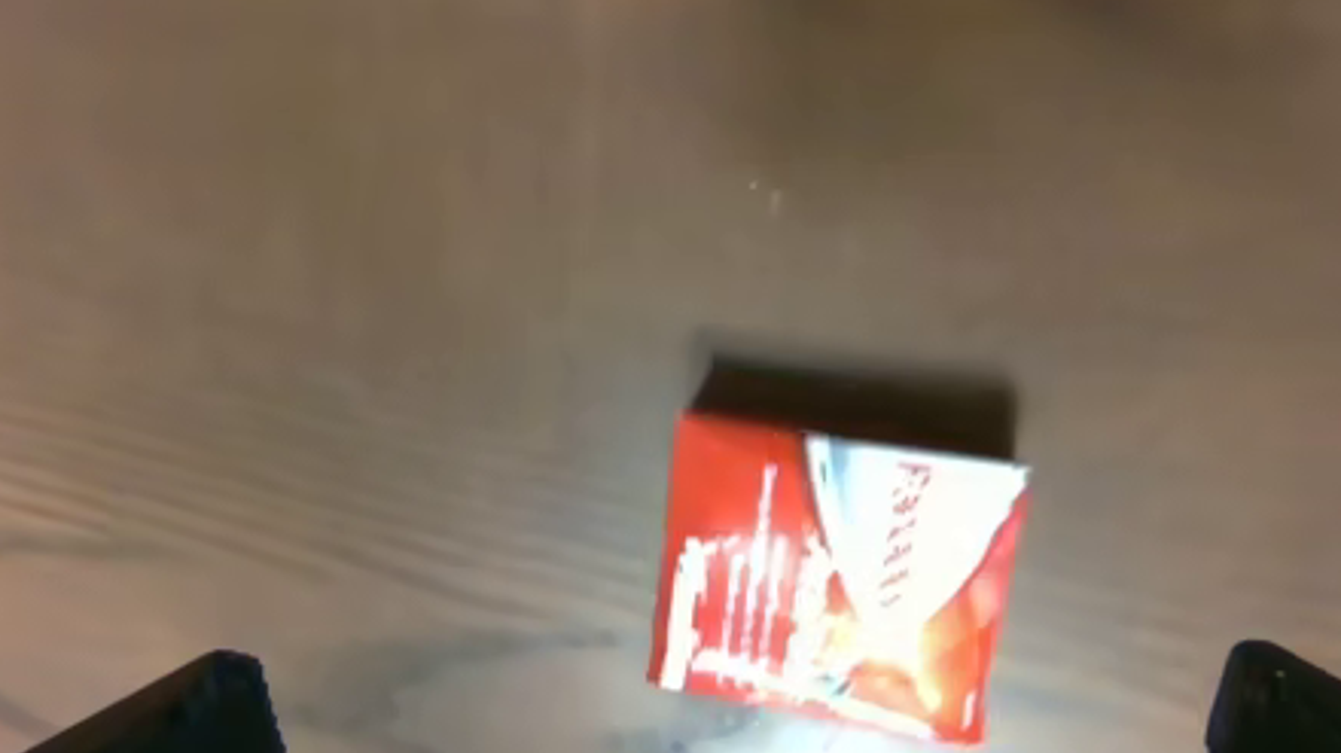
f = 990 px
the red box width estimate: 84 millimeters
depth reading for the red box: 240 millimeters
